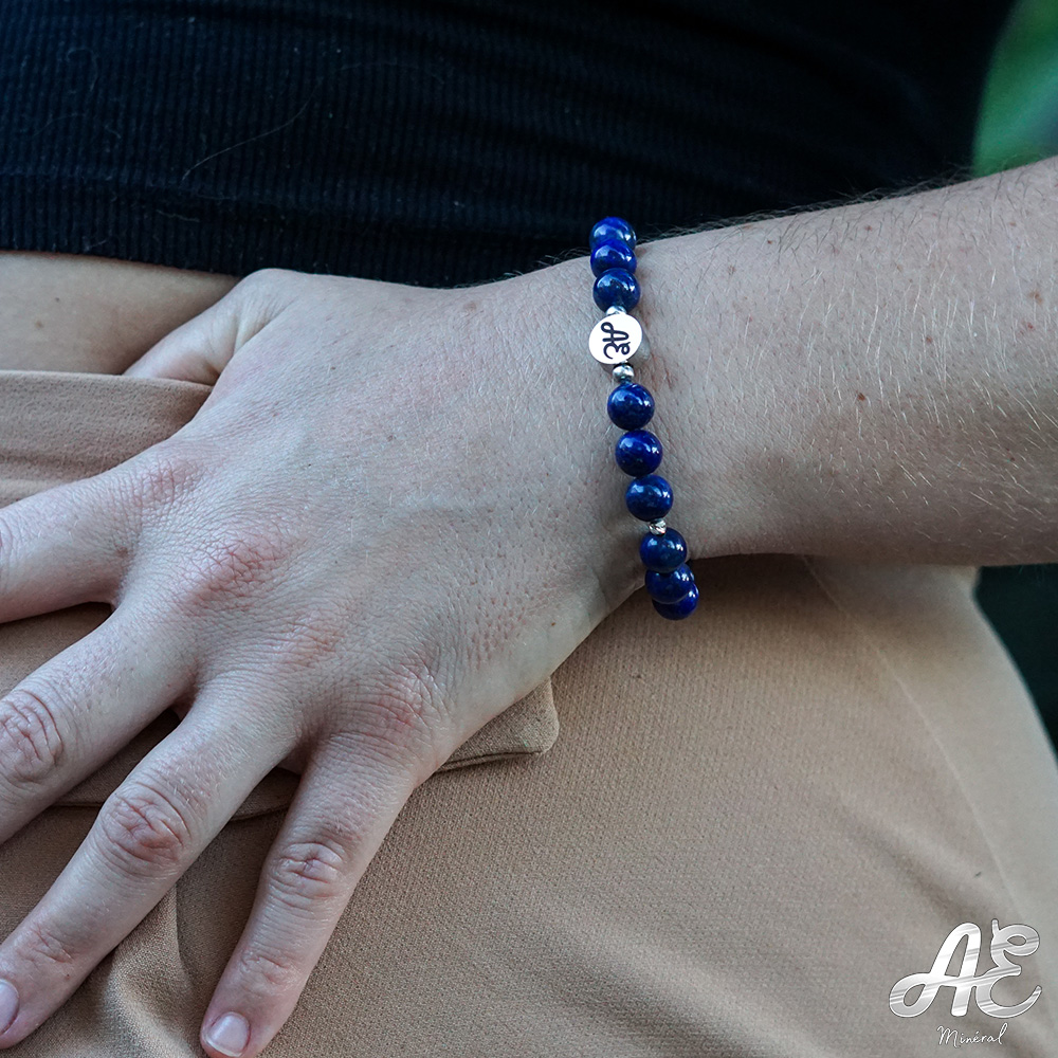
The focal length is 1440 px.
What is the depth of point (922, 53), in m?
0.31
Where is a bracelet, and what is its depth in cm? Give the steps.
Location: (633, 417)
Endpoints: (601, 220), (674, 620)
Apparent span = √((674 − 601)² + (620 − 220)²) = 407 px
Real span ≈ 6.8 cm
Distance = focal length × real span ÷ apparent span = 1440 × 6.8 ÷ 407 = 24.1 cm
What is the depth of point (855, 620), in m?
0.27
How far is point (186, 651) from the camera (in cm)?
23.0
